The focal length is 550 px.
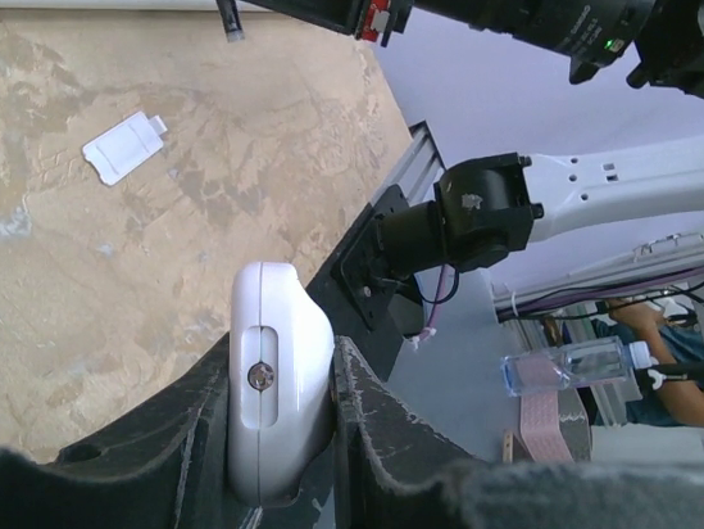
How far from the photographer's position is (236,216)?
0.37 metres

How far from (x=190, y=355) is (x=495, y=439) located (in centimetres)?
50.7

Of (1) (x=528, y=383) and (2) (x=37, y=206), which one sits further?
(1) (x=528, y=383)

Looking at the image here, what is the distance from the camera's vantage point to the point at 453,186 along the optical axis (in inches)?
18.66

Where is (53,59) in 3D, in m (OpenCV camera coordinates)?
(-0.155, -0.106, 0.272)

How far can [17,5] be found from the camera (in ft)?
0.82

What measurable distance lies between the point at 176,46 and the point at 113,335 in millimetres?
206

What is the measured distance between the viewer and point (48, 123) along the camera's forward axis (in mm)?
261

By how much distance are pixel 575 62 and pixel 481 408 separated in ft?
1.60

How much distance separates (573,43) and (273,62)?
27.3 centimetres

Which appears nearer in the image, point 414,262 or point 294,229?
point 294,229

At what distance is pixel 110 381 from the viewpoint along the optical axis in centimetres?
25.6

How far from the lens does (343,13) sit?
0.873 ft

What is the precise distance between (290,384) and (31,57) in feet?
0.80

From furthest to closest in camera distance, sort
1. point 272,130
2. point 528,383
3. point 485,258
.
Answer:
point 528,383 → point 485,258 → point 272,130

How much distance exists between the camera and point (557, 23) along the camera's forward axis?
0.26 meters

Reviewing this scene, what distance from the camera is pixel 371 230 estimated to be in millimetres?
529

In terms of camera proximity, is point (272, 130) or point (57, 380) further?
point (272, 130)

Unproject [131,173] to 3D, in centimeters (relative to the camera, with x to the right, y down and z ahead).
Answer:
(-12.4, -5.0, 30.0)

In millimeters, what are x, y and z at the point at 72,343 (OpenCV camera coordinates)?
(-128, 36, 244)

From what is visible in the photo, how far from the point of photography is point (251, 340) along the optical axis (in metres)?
0.12

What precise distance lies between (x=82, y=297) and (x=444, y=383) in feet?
1.42

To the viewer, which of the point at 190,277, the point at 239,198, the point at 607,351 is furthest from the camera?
the point at 607,351
